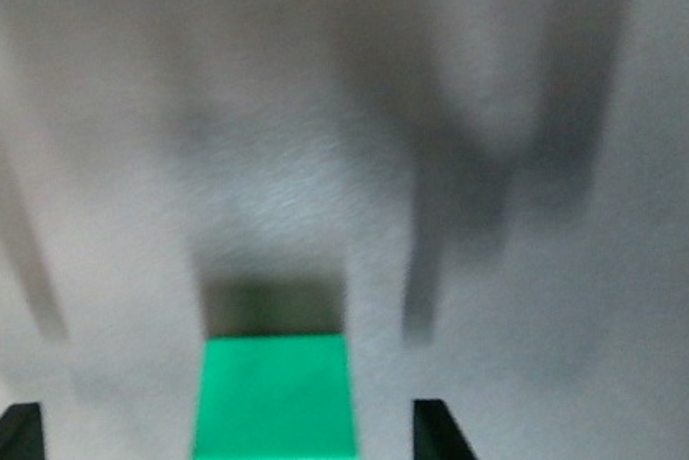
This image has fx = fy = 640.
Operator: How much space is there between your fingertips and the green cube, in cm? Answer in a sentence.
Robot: The gap from the gripper tips to the green cube is around 3.8 cm.
